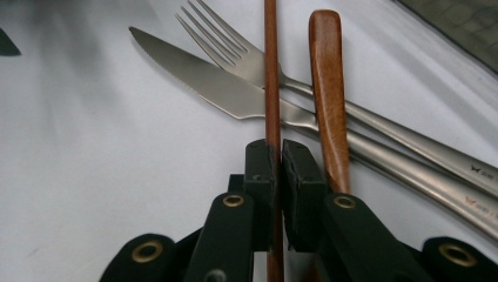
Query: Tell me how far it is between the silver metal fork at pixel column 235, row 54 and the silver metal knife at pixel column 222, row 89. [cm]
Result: About 3 cm.
